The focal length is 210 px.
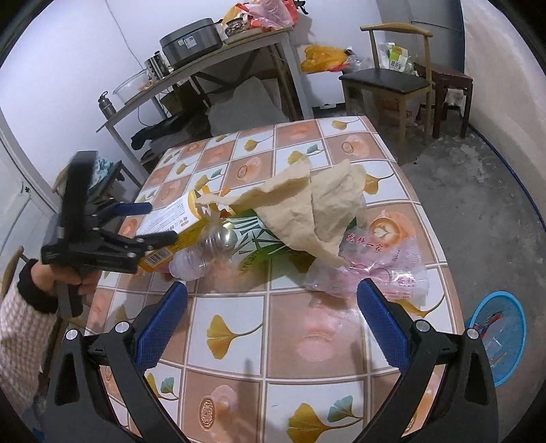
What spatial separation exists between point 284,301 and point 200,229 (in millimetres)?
132

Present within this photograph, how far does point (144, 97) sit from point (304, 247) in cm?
112.0

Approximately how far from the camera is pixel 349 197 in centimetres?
18.9

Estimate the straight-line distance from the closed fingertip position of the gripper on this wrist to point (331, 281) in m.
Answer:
0.085

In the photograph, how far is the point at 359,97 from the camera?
122.6 centimetres

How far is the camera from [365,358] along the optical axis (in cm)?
15.2

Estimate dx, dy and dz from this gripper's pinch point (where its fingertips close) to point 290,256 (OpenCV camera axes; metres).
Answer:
(0.023, 0.001, 0.121)

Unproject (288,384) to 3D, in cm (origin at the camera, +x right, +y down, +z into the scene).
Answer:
(1.8, 15.4, 15.9)

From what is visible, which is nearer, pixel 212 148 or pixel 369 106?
pixel 212 148

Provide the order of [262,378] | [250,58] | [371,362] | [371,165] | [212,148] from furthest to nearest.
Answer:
1. [250,58]
2. [212,148]
3. [371,165]
4. [262,378]
5. [371,362]

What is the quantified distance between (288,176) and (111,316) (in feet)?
1.236

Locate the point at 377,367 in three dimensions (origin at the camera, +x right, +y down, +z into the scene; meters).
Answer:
(0.098, 0.132, 0.142)

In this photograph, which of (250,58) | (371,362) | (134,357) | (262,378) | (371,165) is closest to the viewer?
(134,357)

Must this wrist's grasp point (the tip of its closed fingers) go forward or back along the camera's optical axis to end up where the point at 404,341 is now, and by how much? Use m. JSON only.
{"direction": "back", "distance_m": 0.069}

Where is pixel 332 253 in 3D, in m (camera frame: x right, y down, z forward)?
(0.047, 0.021, 0.153)

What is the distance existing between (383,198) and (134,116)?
1838mm

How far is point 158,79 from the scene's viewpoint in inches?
31.64

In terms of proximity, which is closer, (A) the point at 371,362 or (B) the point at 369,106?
(A) the point at 371,362

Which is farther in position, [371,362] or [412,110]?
[412,110]

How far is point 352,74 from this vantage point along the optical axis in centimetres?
84.0

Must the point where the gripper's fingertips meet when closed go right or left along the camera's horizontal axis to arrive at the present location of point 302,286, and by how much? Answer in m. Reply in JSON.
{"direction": "right", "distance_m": 0.034}

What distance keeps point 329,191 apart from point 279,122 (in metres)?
1.363

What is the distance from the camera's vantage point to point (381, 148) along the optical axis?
1.060 feet

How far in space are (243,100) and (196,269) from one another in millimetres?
1341

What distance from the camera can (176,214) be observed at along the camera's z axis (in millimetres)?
265

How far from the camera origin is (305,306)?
0.678 ft

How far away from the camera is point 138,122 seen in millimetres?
1325
